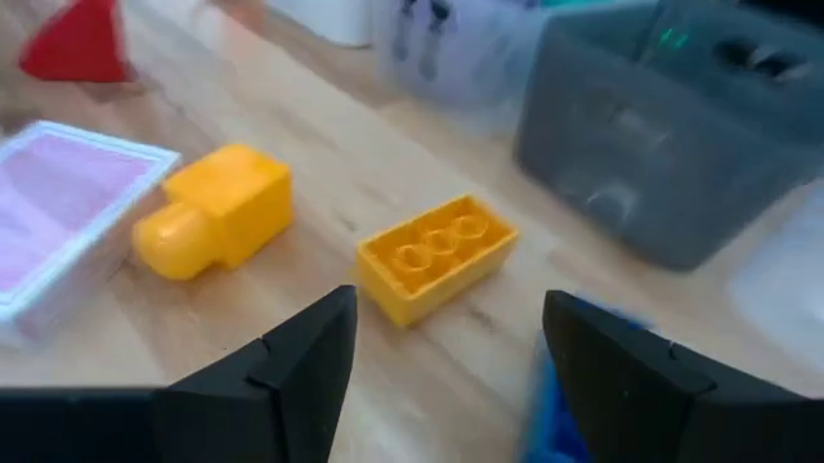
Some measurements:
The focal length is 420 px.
In a swap of the yellow brick at (x=438, y=255) and the pink-backed card pack, is the yellow brick at (x=438, y=255)'s trip across the image toward the left or right?
left

Scanning the image right to left, which of the yellow brick at (x=438, y=255) or the pink-backed card pack would the arm reach last?
the pink-backed card pack

